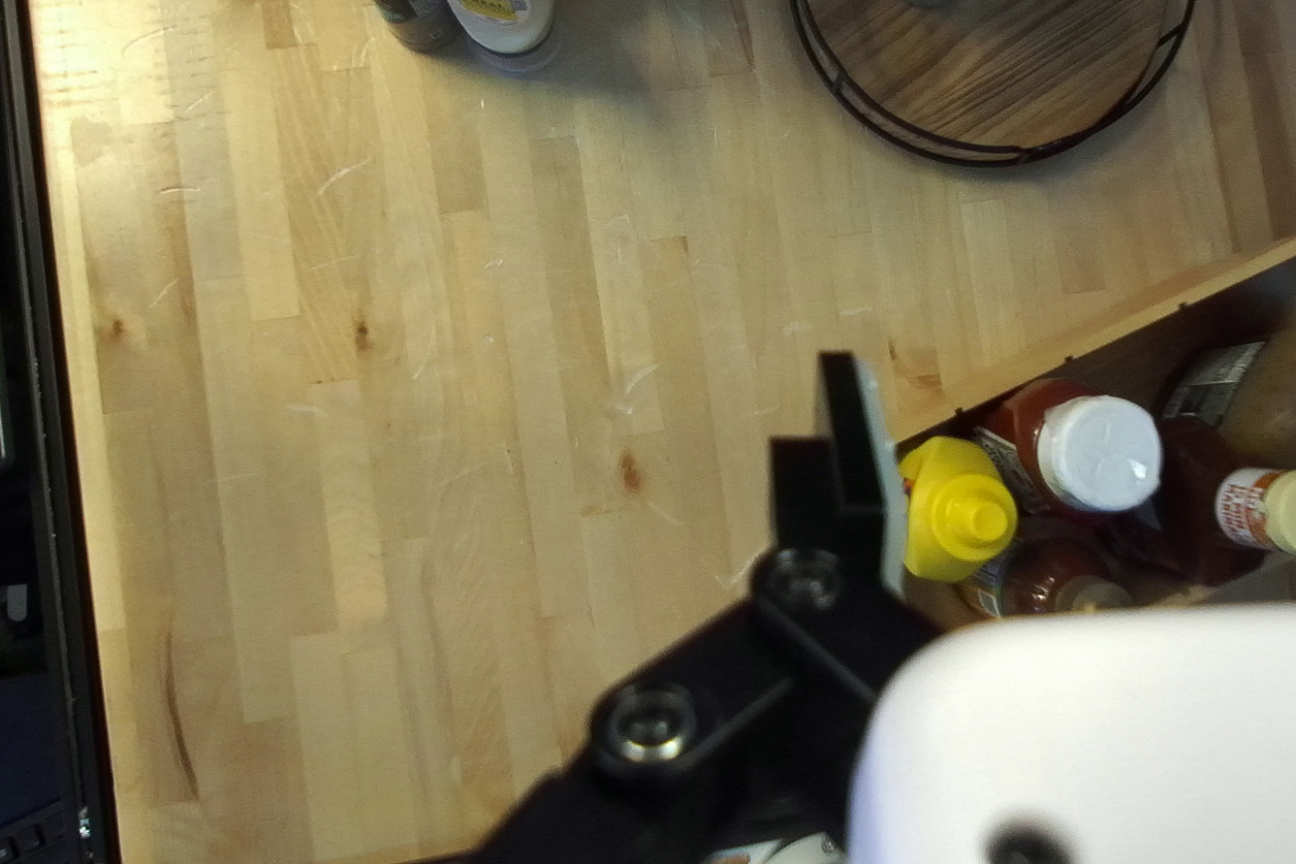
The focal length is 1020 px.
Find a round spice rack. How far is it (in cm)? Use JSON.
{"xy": [992, 77], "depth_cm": 60.1}
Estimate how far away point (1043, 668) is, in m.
0.088
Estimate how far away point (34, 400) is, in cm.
56.5
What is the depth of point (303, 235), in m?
0.587
